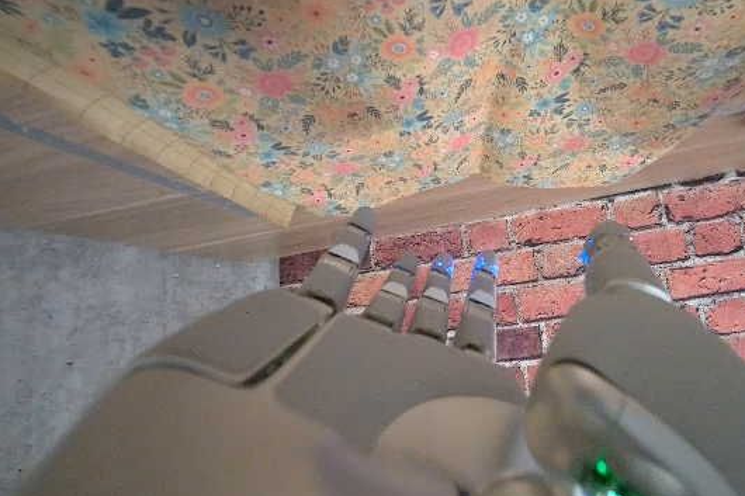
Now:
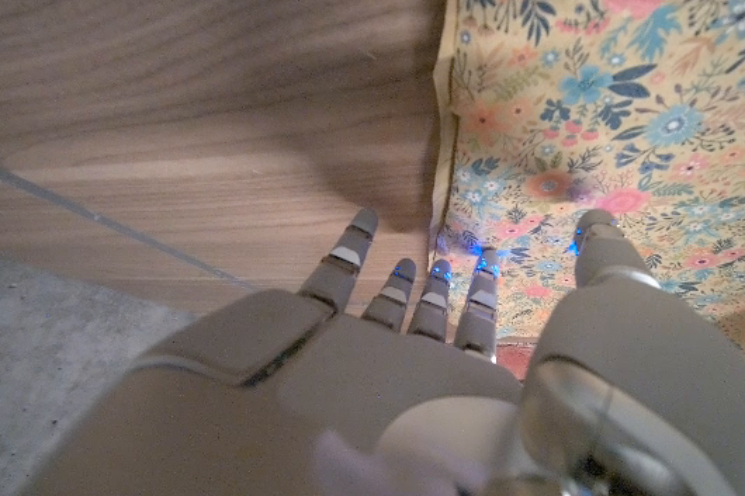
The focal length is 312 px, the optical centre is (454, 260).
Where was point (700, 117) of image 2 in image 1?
out of view
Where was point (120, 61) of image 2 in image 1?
out of view
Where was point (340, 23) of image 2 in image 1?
out of view
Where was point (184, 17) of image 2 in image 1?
out of view
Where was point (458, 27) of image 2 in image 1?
out of view
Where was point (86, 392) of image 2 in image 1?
[88, 334]
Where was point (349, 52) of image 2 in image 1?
out of view
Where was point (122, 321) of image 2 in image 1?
[94, 266]
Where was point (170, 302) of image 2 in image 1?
[137, 241]
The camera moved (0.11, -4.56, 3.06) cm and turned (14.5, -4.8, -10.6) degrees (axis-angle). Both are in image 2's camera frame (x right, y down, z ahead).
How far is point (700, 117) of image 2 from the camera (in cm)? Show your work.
In image 1: out of view, so can't triangulate
Depth by eye ≈ 10.5 cm
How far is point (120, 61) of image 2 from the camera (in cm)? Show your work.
In image 1: out of view, so can't triangulate
Depth by eye ≈ 11.8 cm
